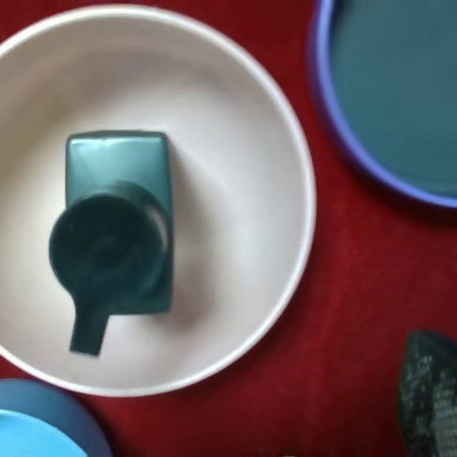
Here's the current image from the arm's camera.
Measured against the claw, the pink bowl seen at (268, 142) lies right.
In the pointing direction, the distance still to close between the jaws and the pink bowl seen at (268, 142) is 13.5 cm.
